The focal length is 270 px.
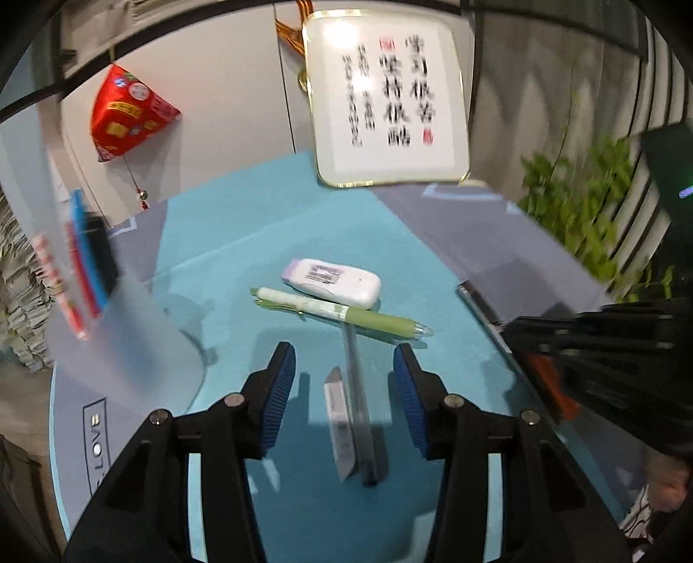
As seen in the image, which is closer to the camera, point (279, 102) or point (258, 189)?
point (258, 189)

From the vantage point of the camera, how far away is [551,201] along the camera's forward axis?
1.238 ft

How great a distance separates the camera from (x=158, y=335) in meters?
0.114

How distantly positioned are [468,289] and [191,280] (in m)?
0.238

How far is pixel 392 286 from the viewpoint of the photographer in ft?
0.657

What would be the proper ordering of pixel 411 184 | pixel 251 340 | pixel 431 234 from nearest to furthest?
pixel 251 340, pixel 431 234, pixel 411 184

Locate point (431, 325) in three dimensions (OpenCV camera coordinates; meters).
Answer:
(0.057, 0.030, 0.175)

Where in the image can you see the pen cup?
(108, 328)

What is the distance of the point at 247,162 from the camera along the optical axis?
0.538m

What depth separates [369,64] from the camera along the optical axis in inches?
9.21

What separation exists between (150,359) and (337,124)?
0.286 m

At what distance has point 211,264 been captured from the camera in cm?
22.7

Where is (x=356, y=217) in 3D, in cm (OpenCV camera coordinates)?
(0.8, -6.5, 25.9)

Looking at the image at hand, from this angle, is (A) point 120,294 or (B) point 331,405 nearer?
(A) point 120,294

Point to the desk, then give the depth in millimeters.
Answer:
[260, 224], 260 millimeters

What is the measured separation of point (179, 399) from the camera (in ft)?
0.428

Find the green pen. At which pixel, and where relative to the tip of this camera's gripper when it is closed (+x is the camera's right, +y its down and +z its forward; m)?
[347,312], offset (0.000, -0.017, 0.035)

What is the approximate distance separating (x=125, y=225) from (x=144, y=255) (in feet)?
0.450

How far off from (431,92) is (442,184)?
12.1 centimetres

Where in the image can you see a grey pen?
[360, 407]

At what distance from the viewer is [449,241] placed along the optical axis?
231 millimetres
